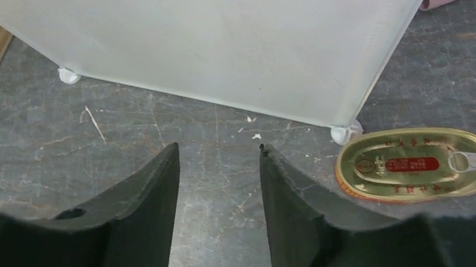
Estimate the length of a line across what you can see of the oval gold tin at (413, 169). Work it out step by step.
Actual size: about 7.5 cm
Endpoints: (413, 128), (413, 201)
Apparent size = 201 - 128 = 73 px
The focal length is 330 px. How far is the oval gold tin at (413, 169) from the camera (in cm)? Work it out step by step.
Depth = focal length * actual size / apparent size = 330 * 7.5 / 73 = 33.9 cm
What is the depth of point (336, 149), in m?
0.389
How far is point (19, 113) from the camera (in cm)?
50.1
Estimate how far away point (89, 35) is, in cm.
32.8
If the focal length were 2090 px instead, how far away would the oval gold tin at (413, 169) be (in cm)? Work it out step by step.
Depth = focal length * actual size / apparent size = 2090 * 7.5 / 73 = 214.7 cm
